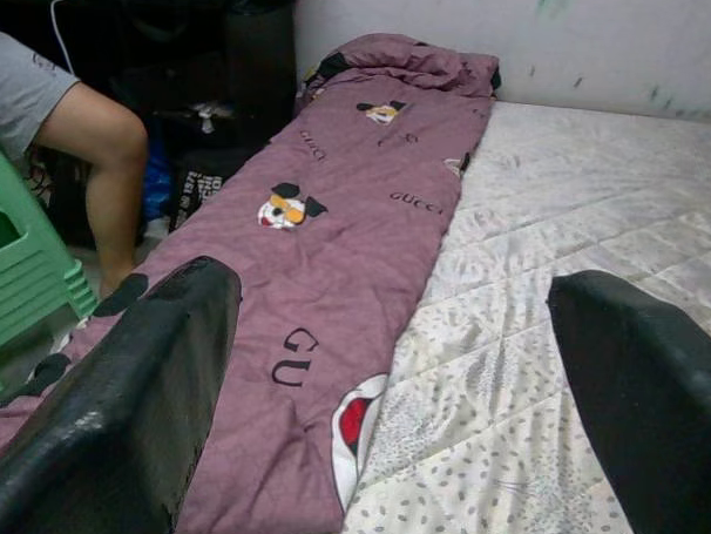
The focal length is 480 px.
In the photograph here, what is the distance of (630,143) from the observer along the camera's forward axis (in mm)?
1051

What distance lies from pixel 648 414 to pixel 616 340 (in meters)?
0.012

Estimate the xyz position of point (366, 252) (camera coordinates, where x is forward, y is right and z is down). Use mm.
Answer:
(687, 17, -20)

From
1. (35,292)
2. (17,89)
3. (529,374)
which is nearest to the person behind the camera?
(529,374)

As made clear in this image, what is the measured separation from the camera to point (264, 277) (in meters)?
0.649

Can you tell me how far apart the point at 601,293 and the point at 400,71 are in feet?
4.141

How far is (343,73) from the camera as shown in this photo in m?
1.272

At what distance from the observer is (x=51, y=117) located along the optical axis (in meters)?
0.873

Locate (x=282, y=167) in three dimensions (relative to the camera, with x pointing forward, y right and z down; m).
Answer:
(0.909, -0.139, -0.191)

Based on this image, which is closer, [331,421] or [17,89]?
[331,421]

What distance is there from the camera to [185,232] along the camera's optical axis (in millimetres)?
744

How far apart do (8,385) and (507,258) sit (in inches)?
39.58

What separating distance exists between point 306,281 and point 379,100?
691 millimetres

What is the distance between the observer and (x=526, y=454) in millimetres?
463

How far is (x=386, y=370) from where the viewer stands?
526 mm

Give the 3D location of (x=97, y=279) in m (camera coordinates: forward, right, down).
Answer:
(1.163, -0.629, 0.031)

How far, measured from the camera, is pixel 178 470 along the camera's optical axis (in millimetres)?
73

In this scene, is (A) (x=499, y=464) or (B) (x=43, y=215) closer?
(A) (x=499, y=464)

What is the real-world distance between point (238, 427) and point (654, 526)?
1.332 feet

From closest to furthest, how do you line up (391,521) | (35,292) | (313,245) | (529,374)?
(391,521) < (529,374) < (313,245) < (35,292)

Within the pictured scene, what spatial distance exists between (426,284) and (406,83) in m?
0.753

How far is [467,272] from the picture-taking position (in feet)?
2.258

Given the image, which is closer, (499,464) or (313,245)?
(499,464)
